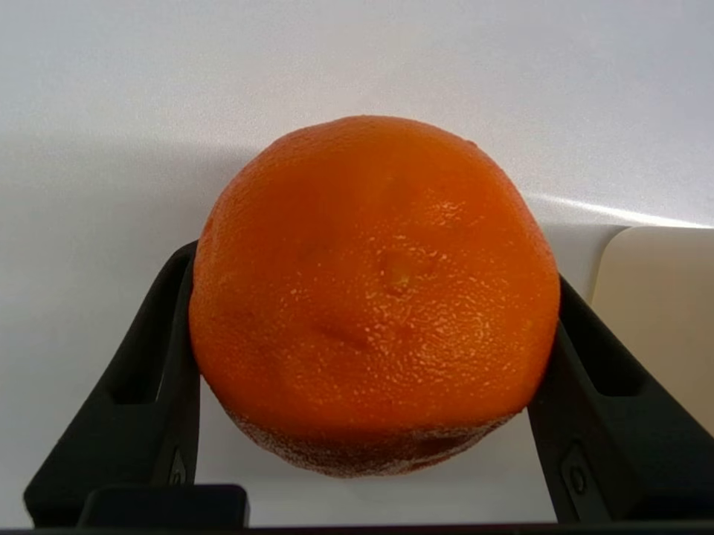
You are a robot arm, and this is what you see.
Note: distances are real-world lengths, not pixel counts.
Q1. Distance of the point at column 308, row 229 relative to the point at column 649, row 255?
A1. Taking depth into account, the point at column 649, row 255 and the point at column 308, row 229 are 12 centimeters apart.

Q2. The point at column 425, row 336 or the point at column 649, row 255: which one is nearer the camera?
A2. Between the point at column 425, row 336 and the point at column 649, row 255, the lens is nearest to the point at column 425, row 336.

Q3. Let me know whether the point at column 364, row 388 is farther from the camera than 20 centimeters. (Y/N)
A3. N.

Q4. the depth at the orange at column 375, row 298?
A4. Seen from the camera, the orange at column 375, row 298 lies at a depth of 7 centimeters.

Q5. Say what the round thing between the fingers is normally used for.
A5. Eating or juicing

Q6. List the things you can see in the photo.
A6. An orange citrus fruit between two black gripper fingers, a white surface, and part of a cream-coloured object with a rounded corner.

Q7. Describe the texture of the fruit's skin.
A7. The skin is shiny and finely dimpled, with a few shallow dents.

